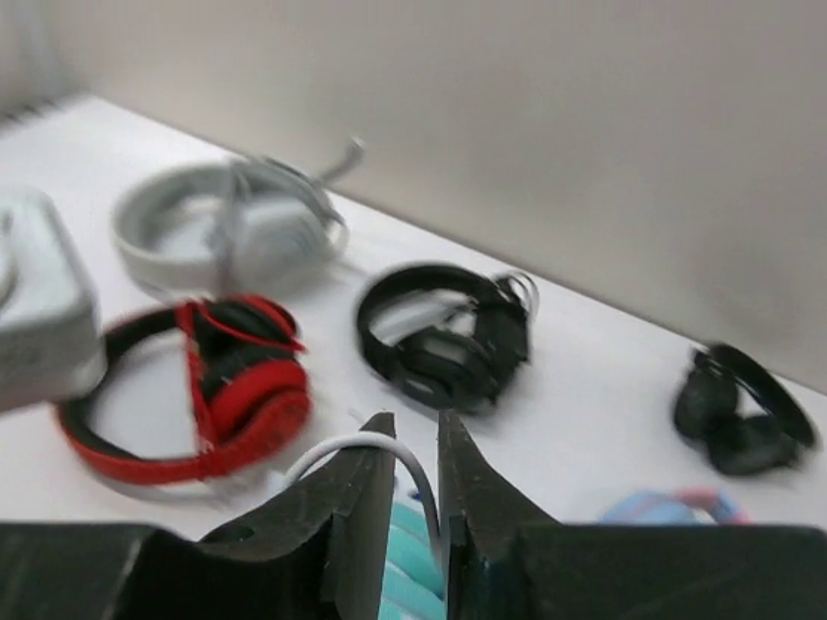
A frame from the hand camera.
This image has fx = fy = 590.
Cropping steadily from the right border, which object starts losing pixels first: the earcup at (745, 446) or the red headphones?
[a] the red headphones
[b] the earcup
[b] the earcup

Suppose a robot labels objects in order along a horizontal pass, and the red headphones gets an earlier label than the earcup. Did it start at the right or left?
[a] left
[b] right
[a] left

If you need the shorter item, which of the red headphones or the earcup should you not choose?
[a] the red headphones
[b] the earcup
[a] the red headphones

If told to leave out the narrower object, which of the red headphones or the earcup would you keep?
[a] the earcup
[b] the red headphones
[b] the red headphones

